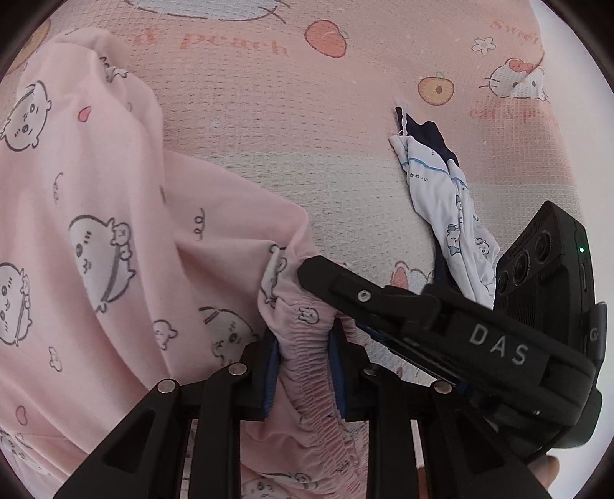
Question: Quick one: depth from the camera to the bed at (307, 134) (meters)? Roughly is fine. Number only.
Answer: 0.17

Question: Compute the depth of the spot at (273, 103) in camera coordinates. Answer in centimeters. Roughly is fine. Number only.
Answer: 16

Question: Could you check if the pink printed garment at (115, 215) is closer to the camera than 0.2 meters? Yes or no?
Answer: yes

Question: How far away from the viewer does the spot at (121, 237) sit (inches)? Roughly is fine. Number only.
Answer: 3

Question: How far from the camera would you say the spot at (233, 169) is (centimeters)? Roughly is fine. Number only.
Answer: 13

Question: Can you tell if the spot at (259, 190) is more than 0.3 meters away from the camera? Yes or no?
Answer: no

